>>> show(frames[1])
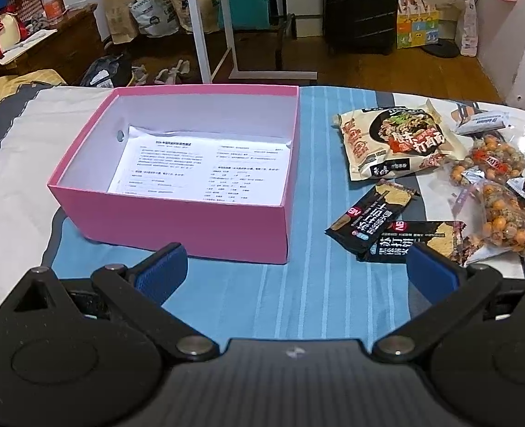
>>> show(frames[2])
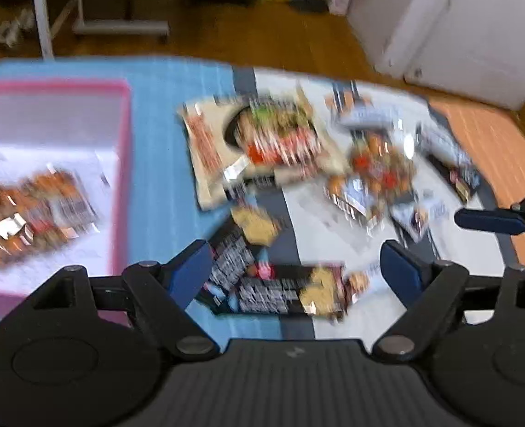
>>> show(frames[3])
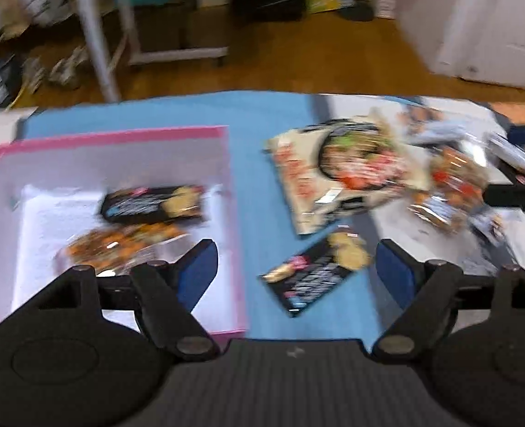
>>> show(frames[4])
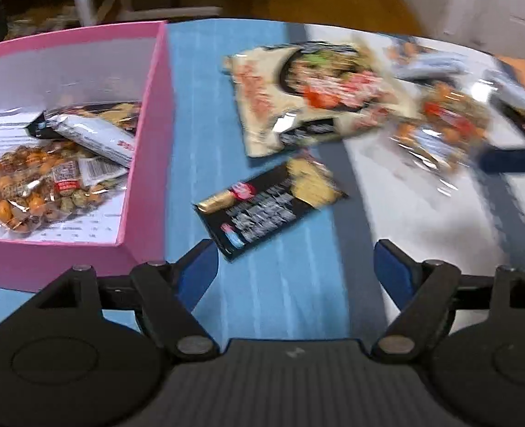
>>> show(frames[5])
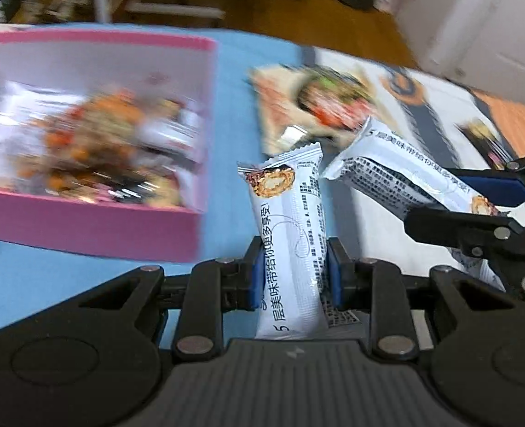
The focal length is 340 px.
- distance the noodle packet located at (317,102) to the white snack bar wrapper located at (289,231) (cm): 29.1
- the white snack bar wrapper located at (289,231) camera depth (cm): 14.3
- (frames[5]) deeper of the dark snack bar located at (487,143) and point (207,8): point (207,8)
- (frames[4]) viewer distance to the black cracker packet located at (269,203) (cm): 28.1
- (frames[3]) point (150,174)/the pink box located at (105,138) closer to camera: pink box located at (105,138)
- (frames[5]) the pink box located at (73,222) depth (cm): 24.9
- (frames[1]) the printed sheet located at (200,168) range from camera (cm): 50.1
